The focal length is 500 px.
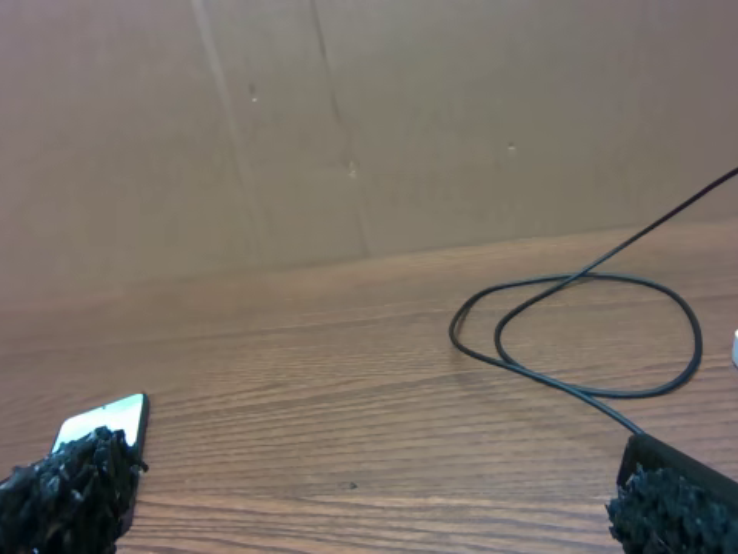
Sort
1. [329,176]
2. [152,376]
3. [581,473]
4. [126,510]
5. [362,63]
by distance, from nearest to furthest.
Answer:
[126,510]
[581,473]
[152,376]
[362,63]
[329,176]

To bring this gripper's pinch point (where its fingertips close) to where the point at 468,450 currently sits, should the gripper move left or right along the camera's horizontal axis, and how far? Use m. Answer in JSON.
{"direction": "right", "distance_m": 0.065}

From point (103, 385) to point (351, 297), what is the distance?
271mm

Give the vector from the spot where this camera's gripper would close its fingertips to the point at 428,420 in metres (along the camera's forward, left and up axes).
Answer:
(0.268, -0.042, -0.070)

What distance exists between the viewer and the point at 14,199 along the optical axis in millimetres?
746

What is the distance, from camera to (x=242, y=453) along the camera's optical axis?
0.376 m

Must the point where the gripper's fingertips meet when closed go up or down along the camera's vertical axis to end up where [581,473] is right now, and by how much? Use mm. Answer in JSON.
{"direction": "down", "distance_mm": 83}

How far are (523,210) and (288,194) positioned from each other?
0.297 meters

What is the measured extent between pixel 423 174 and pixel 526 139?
12.5cm

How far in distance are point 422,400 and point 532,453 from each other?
95 mm

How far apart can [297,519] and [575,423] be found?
0.627 feet

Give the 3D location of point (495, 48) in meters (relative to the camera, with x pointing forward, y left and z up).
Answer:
(0.527, -0.136, 0.244)

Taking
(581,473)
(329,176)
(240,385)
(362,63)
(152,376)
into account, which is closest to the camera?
(581,473)

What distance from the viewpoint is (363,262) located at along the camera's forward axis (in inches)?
25.46

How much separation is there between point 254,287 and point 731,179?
0.571 metres

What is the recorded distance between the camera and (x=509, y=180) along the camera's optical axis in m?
0.583

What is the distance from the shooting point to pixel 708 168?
20.98 inches

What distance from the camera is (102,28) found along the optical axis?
0.609 metres

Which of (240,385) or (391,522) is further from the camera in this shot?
(240,385)

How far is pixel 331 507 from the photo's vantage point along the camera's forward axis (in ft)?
1.033

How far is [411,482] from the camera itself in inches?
12.52

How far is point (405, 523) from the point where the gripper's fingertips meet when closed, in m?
0.226

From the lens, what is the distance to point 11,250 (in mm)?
791

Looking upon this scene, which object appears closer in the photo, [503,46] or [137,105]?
[503,46]

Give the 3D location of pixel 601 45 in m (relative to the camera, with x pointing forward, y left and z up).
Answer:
(0.505, -0.241, 0.239)

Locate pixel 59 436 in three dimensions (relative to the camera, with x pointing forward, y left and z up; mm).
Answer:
(434, 268, -138)

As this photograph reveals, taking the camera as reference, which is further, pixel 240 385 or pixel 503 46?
pixel 503 46
